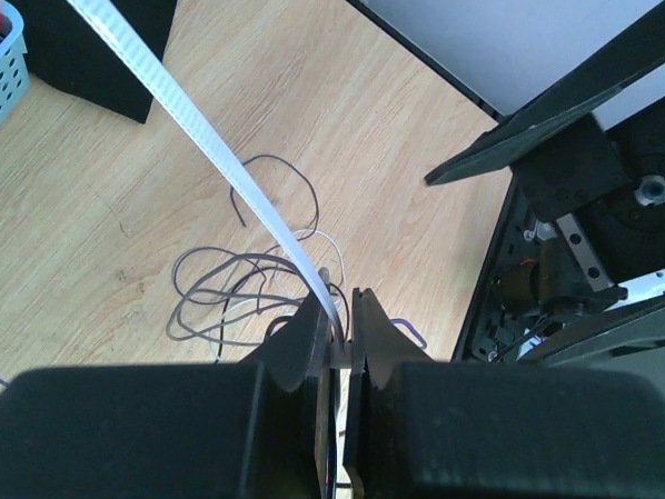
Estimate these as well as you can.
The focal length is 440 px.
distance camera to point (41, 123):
39.5cm.
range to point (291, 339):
9.5cm.
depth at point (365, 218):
50.8cm.
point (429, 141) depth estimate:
57.4cm.
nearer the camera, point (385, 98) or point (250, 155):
Point (250, 155).
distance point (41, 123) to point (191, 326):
22.7cm.
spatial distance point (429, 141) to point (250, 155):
24.4cm.
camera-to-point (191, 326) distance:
40.7cm.
